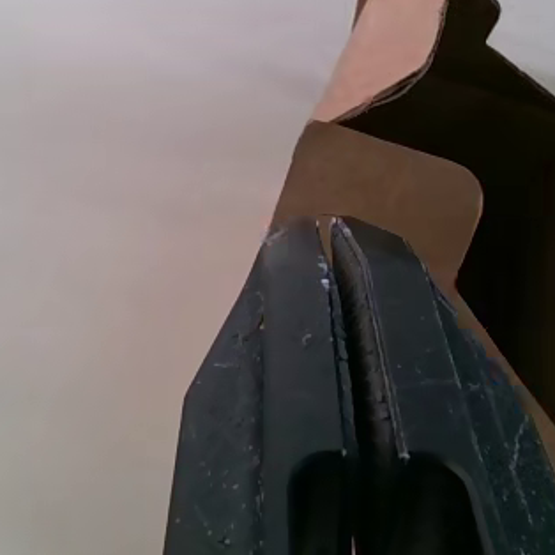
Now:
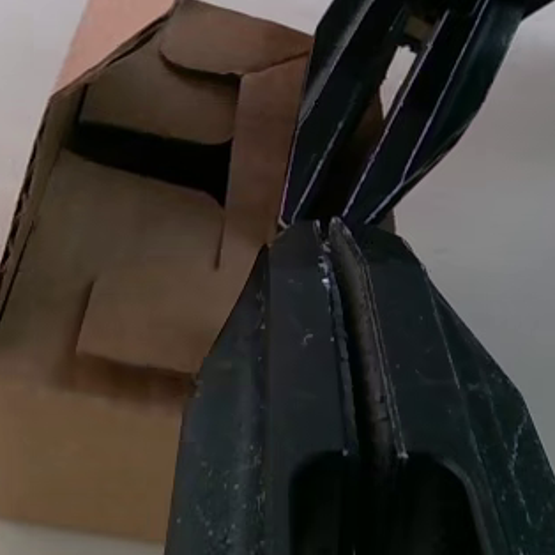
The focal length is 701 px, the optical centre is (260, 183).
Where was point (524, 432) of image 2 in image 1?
on the gripper
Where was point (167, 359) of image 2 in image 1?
hidden
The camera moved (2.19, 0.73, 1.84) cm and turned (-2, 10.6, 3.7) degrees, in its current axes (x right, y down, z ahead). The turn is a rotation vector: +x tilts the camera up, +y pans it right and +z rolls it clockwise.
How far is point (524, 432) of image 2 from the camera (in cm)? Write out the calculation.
Match in image 1: it moves with the camera, so can't triangulate
Estimated depth ≈ 6.1 cm
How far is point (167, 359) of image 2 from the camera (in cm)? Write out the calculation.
Match in image 1: hidden, so can't triangulate
Estimated depth ≈ 10.9 cm
